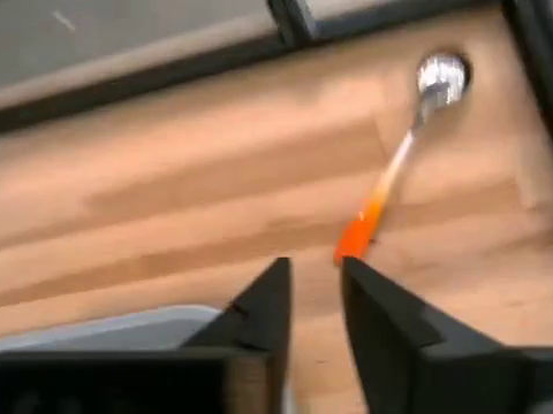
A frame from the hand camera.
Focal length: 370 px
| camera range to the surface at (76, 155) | 302 millimetres |
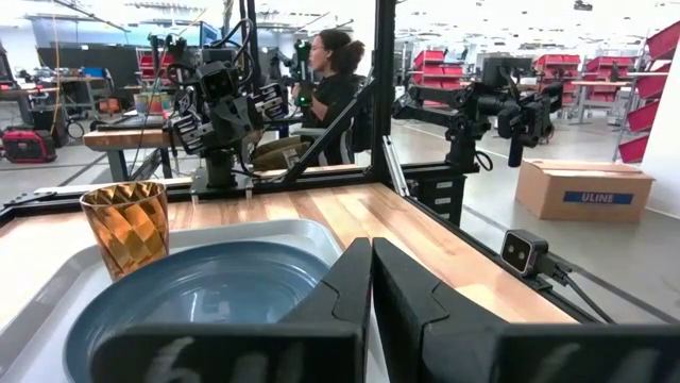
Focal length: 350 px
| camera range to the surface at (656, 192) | 2790 millimetres |
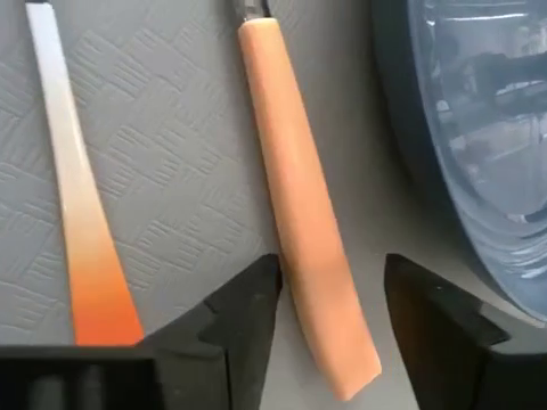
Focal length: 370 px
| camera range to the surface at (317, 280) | 105 millimetres |
